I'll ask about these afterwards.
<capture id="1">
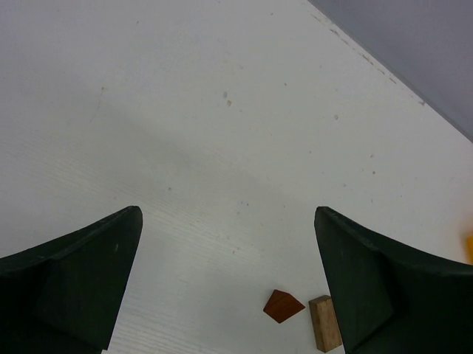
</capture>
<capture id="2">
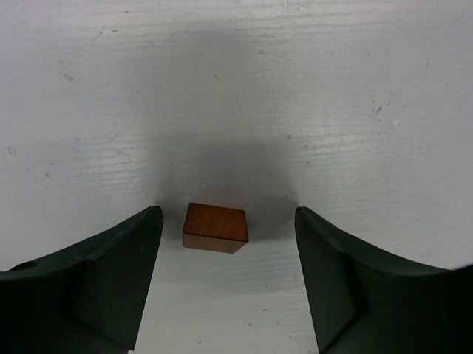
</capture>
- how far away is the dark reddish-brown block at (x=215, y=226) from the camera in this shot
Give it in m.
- The photo places the dark reddish-brown block at (x=215, y=226) at a depth of 0.141 metres.
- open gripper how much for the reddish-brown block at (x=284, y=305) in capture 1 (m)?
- The reddish-brown block at (x=284, y=305) in capture 1 has a width of 0.034 metres.
